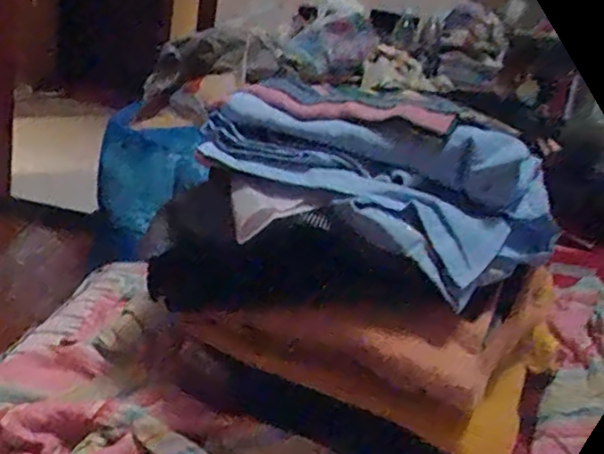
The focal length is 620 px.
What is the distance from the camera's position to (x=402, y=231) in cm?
46.3

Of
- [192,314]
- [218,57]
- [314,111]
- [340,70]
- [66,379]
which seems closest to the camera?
[314,111]

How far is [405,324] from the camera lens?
49.2cm

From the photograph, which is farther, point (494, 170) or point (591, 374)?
point (591, 374)

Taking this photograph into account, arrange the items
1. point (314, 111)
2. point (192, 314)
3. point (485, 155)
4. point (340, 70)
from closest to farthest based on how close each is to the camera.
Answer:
point (485, 155), point (314, 111), point (192, 314), point (340, 70)

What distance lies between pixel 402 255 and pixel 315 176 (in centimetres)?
9.3

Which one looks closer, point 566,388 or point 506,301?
point 506,301

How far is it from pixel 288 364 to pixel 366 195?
0.596 feet

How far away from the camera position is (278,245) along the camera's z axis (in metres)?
0.513

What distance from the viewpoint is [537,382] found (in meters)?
0.641

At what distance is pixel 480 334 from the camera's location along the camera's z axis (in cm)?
48.6

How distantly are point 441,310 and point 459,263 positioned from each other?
0.138 ft

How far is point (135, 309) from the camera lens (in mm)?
720

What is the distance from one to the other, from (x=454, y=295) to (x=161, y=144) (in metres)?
0.965

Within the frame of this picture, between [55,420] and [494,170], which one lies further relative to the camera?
[55,420]

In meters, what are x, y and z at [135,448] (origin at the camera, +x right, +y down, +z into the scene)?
(-0.152, 0.202, 0.563)

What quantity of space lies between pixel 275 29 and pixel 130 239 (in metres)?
0.738

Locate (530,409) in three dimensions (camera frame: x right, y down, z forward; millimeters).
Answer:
(233, 186, 629)

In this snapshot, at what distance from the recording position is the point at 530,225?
1.655 ft

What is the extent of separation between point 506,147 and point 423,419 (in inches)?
9.18

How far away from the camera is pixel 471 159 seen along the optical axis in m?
0.474

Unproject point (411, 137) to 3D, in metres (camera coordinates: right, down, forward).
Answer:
(0.086, -0.071, 0.487)

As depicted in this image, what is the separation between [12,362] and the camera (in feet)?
2.260
